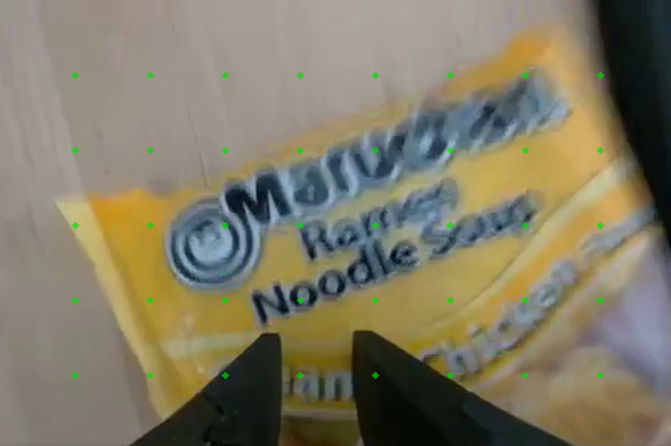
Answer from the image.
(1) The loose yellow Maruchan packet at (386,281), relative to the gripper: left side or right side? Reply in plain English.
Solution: That's right.
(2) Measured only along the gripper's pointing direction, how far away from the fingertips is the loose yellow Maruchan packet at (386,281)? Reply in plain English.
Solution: About 6 mm along the axis.
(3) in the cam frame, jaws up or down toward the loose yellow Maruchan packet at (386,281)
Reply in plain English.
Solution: The answer is up.
